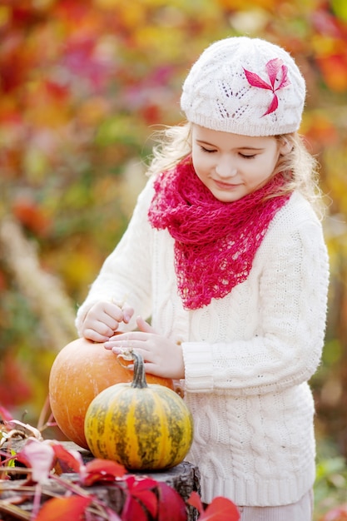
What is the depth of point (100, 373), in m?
2.295
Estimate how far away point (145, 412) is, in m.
2.122
